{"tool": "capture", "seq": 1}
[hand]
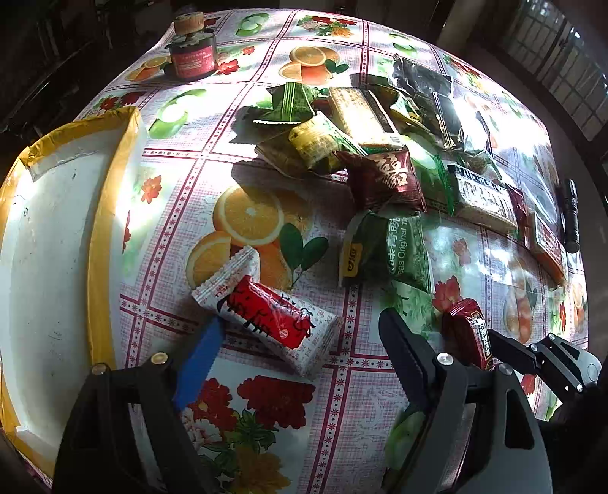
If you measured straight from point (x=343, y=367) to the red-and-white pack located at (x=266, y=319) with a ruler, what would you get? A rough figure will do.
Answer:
Roughly 54 millimeters.
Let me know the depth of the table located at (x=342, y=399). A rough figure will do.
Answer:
Roughly 111 millimeters.
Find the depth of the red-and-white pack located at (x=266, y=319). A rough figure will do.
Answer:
Roughly 106 millimeters.
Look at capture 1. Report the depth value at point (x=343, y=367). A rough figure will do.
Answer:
Roughly 119 millimeters.
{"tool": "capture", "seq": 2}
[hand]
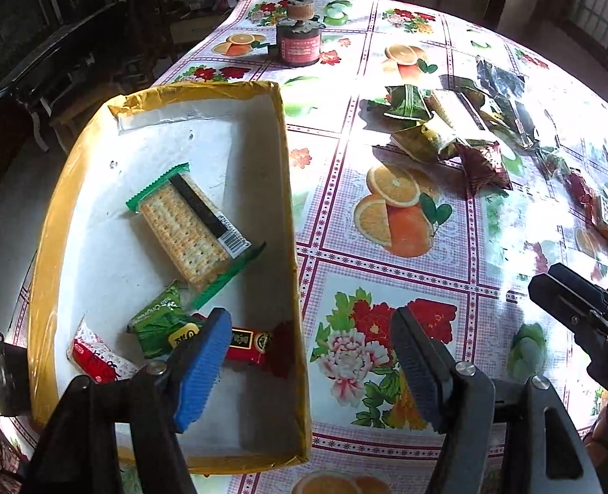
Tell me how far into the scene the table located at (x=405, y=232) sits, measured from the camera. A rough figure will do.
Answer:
Roughly 205 millimeters.
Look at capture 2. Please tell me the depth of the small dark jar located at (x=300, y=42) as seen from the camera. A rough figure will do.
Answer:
Roughly 277 millimeters.
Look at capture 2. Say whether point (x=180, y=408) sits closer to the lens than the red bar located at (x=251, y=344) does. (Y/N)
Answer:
Y.
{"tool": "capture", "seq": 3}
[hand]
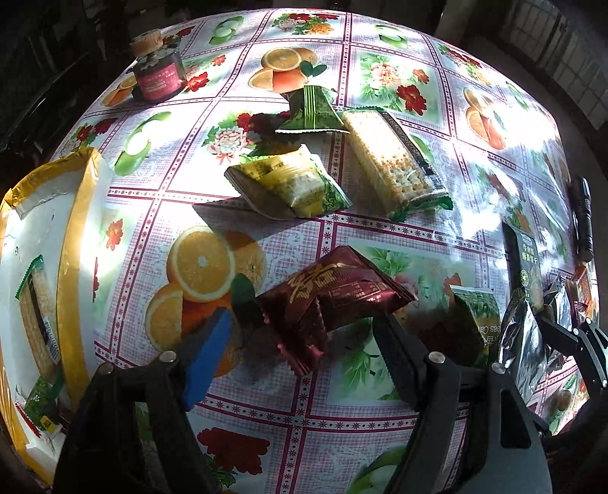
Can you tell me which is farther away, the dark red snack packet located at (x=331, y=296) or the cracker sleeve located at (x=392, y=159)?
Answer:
The cracker sleeve.
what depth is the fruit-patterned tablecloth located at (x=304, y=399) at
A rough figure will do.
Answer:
Roughly 107 millimeters.
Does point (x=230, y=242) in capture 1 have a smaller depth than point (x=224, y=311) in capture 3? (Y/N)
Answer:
N.
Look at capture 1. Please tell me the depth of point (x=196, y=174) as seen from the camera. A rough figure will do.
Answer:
Roughly 155 millimeters.
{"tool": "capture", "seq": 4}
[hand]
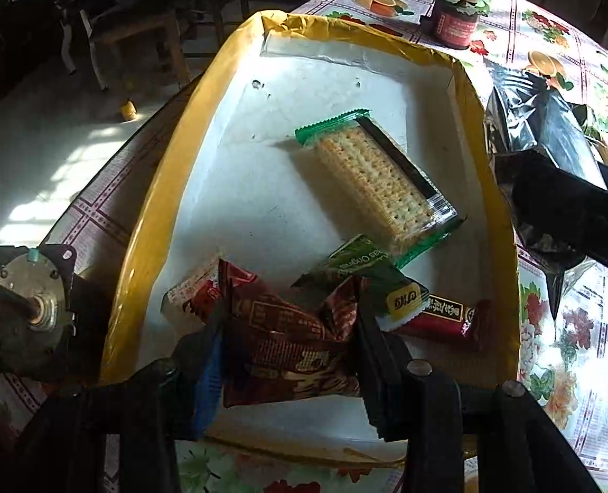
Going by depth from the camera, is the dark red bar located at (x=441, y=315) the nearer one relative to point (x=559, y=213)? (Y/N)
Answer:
N.
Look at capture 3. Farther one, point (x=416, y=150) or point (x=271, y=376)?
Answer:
Point (x=416, y=150).
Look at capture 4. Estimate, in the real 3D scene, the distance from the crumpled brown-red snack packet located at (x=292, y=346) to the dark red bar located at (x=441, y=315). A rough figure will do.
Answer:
Roughly 93 millimeters.
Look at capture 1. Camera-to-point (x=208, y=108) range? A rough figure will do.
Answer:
Roughly 185 millimeters.
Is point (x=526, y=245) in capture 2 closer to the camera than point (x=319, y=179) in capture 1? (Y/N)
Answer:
N.
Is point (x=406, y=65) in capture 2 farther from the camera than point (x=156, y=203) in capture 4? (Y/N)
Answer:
Y.
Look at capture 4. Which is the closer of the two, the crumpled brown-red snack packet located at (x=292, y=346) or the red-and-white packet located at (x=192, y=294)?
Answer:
The crumpled brown-red snack packet.
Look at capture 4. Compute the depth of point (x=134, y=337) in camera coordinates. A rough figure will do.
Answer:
Roughly 134 millimeters.
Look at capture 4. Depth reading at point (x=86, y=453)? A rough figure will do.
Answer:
Roughly 49 millimeters.
